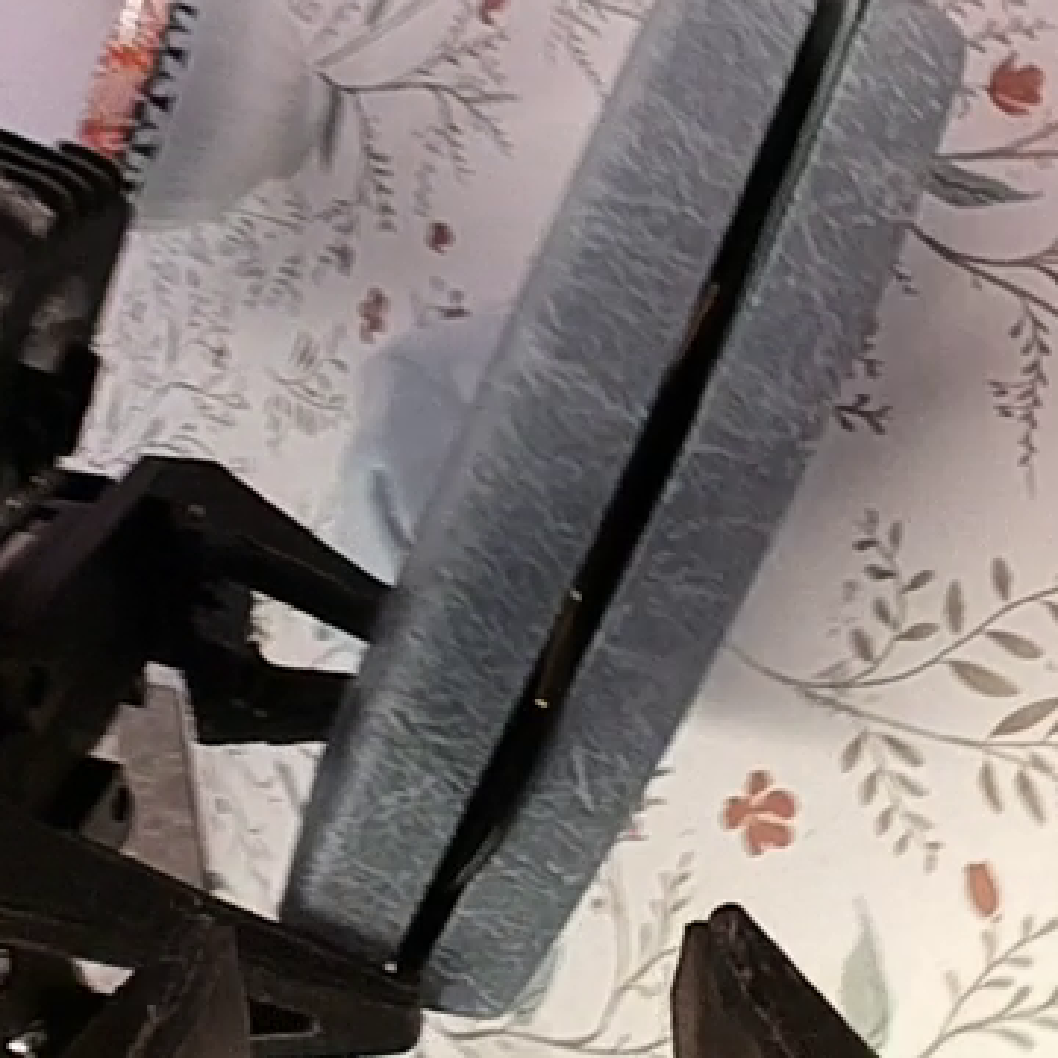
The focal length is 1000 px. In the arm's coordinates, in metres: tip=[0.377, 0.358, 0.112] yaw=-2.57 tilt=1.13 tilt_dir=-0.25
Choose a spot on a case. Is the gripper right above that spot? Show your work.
Case: at (648, 424)
Where the gripper would land: (933, 841)
Error right in the image ≈ 0.005 m (as if seen from straight overhead; perspective puts the point's pixel left of the landing spot)
Error up in the image ≈ 0.060 m
Image right, in the arm's axes = (cos(yaw), sin(yaw)) = (cos(-2.57), sin(-2.57)) = (-0.841, -0.541)
Image up, in the arm's axes = (-sin(yaw), cos(yaw)) = (0.541, -0.841)
Move = error right × image right + error up × image up = 0.005 × (-0.841, -0.541) + 0.060 × (0.541, -0.841) = (0.028, -0.053) m
New position = tip + move = (0.377, 0.358) + (0.028, -0.053) = (0.405, 0.305) m
Distance to move = √(0.028² + (-0.053)²) = 0.060 m
Lined up (within 0.02 m)? 0.060 ≥ 0.02, so no
